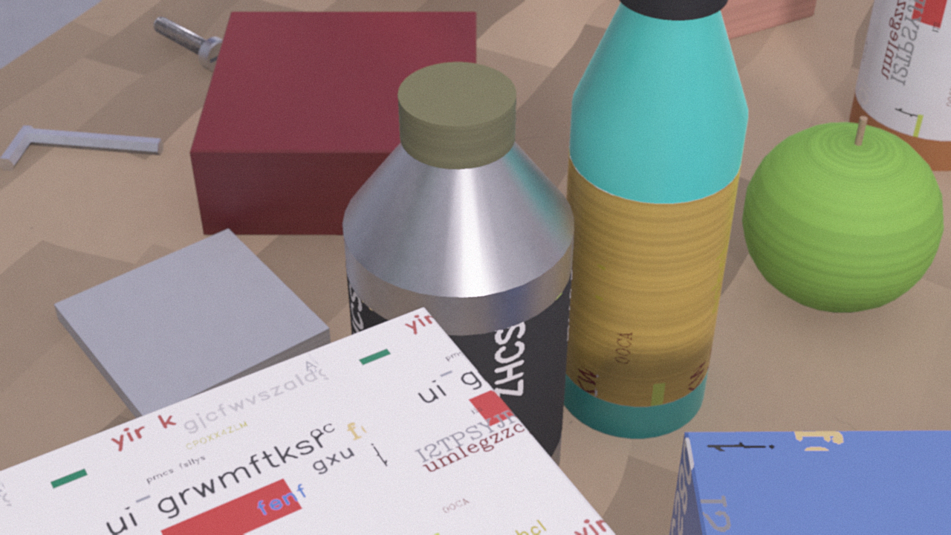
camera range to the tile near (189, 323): 454 millimetres
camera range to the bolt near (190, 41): 595 millimetres
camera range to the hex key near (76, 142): 544 millimetres
